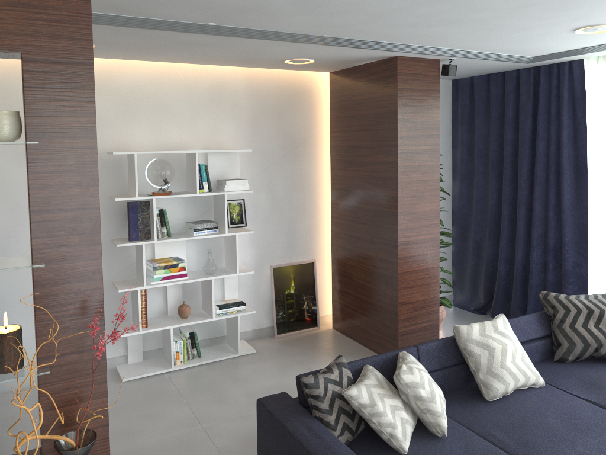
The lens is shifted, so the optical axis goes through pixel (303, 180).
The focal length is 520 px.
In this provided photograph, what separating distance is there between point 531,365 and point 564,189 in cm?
202

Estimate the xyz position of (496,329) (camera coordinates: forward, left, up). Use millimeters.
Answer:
(3324, -1229, -946)

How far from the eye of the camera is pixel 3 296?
397cm

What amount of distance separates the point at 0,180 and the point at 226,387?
231 cm

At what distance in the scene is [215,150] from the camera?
14.4 feet

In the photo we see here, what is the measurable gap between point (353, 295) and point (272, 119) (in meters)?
1.82

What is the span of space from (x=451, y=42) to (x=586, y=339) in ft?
7.39

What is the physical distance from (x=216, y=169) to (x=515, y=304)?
3234 millimetres

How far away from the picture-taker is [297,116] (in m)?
5.10

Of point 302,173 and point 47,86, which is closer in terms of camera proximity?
point 47,86

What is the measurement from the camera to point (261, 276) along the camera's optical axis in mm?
5004

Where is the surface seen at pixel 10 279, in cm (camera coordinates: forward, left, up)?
(399, 223, -76)

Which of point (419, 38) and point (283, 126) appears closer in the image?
point (419, 38)

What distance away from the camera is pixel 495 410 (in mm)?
2995

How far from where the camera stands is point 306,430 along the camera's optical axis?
247 centimetres

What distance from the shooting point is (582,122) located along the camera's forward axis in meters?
4.57

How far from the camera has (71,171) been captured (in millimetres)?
1433

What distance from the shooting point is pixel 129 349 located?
4.41 metres

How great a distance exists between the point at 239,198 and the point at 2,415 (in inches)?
95.5

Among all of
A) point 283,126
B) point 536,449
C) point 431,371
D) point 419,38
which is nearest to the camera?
point 536,449

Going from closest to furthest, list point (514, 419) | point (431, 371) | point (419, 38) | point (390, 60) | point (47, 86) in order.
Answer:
point (47, 86) → point (514, 419) → point (431, 371) → point (419, 38) → point (390, 60)

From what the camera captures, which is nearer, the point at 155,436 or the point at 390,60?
the point at 155,436

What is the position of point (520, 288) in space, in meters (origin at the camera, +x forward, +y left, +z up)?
(5.19, -2.16, -1.07)
